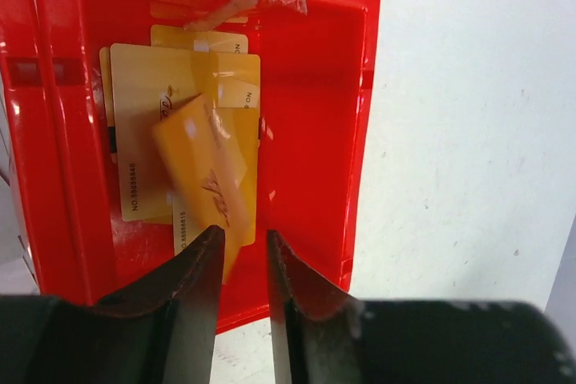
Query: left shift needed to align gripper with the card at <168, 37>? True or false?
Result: true
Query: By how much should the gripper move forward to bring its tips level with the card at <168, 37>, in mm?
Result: 84 mm
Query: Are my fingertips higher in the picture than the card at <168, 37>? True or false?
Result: false
